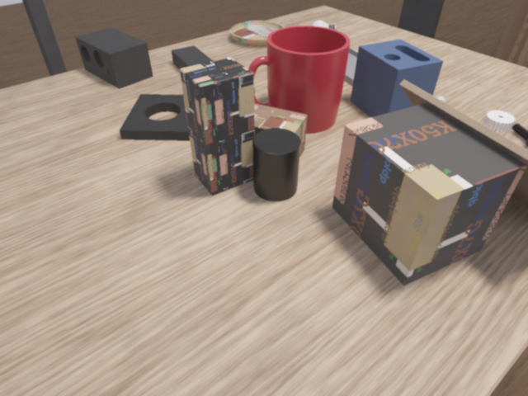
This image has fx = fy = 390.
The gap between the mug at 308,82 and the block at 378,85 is 3.3 cm.
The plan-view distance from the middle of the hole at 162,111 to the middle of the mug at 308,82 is 18.2 cm.
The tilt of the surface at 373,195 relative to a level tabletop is 90°.
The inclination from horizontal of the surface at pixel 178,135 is 89°.
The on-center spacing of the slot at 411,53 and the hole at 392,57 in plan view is 3.0 cm.
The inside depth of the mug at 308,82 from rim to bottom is 9.5 cm.
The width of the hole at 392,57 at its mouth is 2.0 cm.
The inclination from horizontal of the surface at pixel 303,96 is 88°.
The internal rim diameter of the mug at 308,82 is 8.8 cm.
